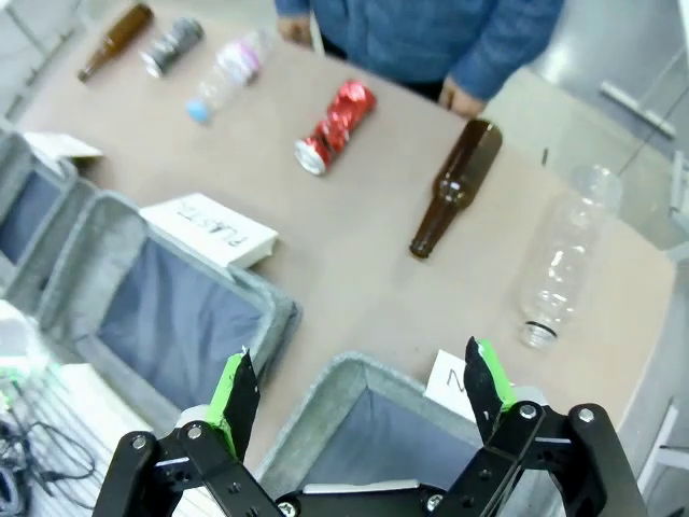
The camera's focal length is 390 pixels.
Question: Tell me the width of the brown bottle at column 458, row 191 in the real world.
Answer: about 0.050 m

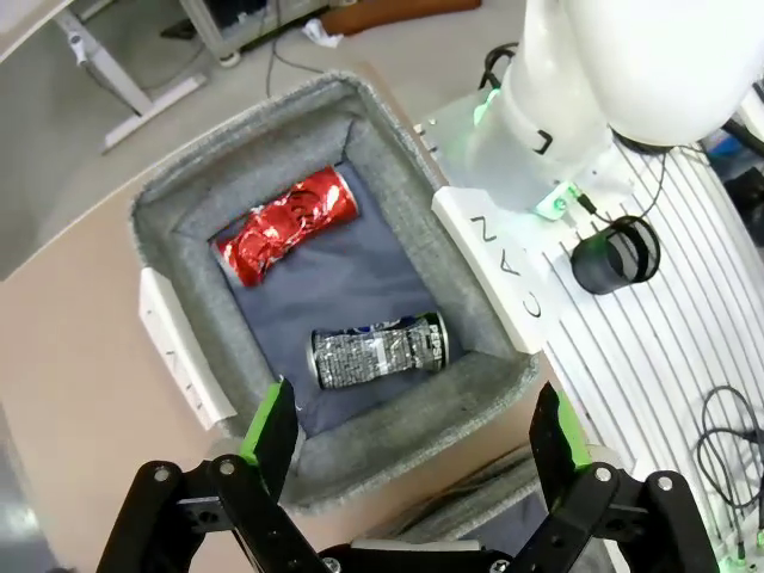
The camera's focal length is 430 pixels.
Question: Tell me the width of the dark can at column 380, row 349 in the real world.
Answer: about 0.039 m

